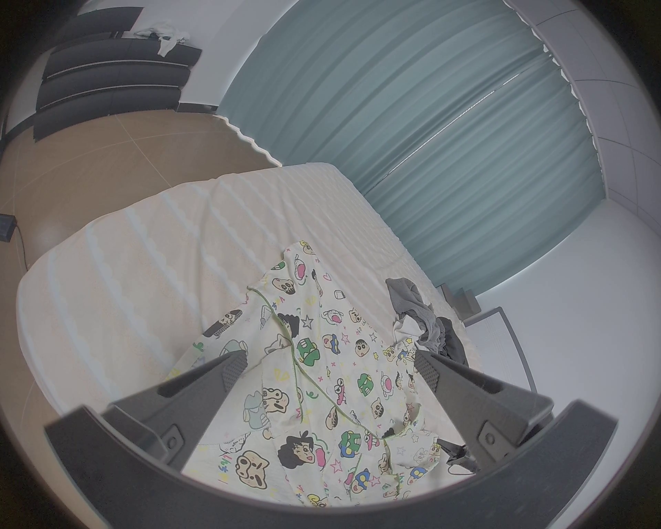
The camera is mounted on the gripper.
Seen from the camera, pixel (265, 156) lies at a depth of 58 in.
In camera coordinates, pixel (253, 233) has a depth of 14 in.
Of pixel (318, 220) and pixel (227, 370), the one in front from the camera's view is pixel (227, 370).
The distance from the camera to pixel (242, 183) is 16 in.
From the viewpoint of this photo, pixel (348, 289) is 19 in away.
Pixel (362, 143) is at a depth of 48 in.
